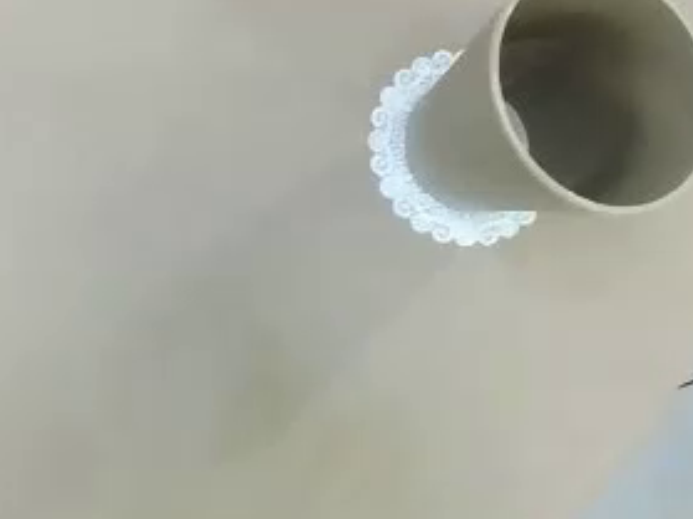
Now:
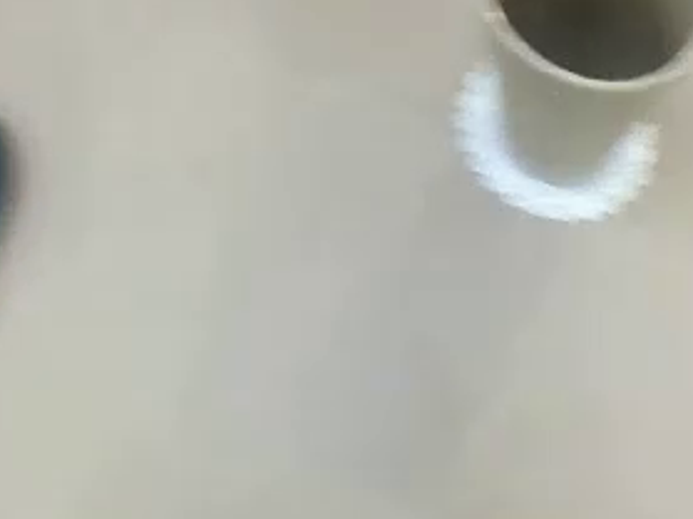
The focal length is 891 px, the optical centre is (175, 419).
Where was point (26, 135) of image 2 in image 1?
out of view
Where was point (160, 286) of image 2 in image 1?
[1, 199]
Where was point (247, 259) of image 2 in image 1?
[104, 194]
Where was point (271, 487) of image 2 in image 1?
[77, 441]
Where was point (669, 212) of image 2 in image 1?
[548, 266]
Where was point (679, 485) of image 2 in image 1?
out of view
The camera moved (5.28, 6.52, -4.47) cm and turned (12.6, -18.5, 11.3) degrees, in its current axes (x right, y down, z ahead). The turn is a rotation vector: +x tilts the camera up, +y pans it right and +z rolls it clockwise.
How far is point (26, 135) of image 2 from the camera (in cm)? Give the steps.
Same point in image 1: out of view, so can't triangulate
Estimated depth ≈ 51.0 cm
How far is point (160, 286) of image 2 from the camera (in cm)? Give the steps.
Same point in image 1: (1, 199)
Lens distortion: too large to triangulate
Estimated depth ≈ 48.3 cm
